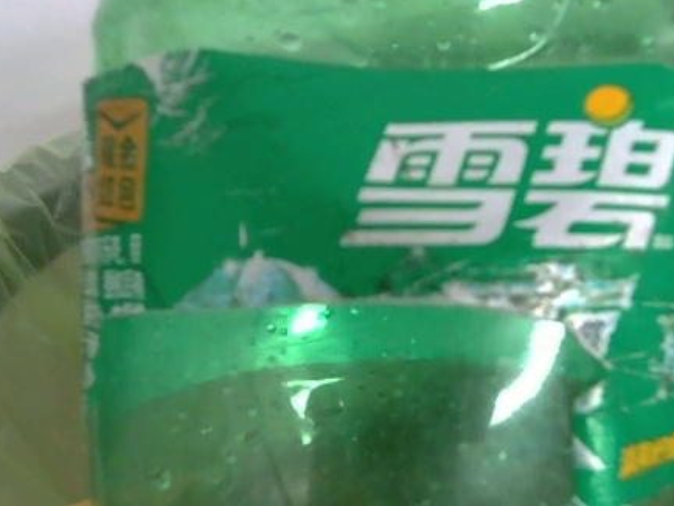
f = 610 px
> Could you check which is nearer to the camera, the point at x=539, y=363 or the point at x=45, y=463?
point at x=539, y=363
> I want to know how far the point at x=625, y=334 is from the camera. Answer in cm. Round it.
5
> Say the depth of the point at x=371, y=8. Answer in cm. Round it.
6
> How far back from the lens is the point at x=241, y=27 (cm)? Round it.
6
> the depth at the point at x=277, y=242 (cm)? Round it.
5
